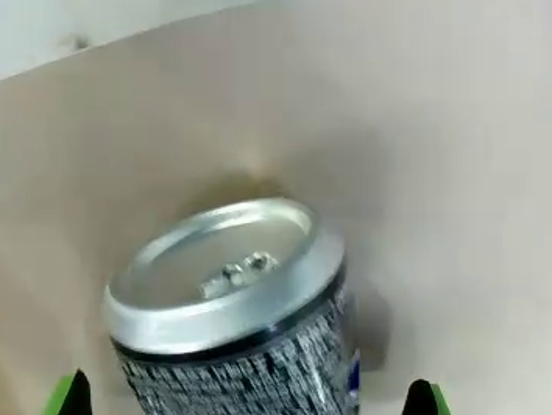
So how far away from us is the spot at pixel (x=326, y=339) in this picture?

~11.0 centimeters.

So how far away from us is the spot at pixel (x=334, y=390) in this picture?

~11.2 centimeters.

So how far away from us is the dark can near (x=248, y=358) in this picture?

~10.6 centimeters.

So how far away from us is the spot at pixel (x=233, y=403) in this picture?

~10.9 centimeters.

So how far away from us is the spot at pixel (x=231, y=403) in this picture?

~10.9 centimeters.

